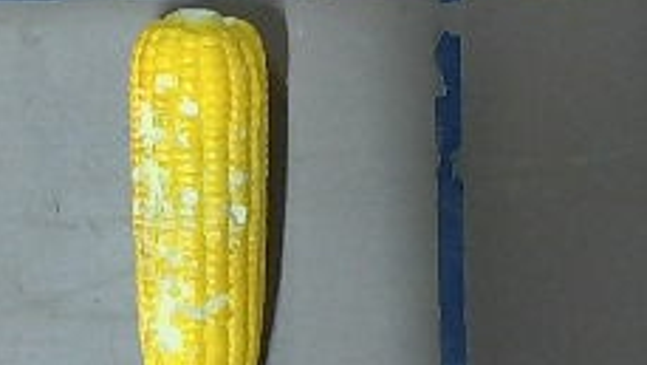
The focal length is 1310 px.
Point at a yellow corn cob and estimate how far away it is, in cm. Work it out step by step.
Location: (196, 63)
Opposite edges: (137, 256), (264, 256)
Size in pixels = 264 − 137 = 127 px
True size ≈ 4.5 cm
Depth = focal length × true size ÷ size in pixels = 1310 × 4.5 ÷ 127 = 46.4 cm
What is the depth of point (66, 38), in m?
0.50
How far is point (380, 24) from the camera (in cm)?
49.3
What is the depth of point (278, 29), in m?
0.49
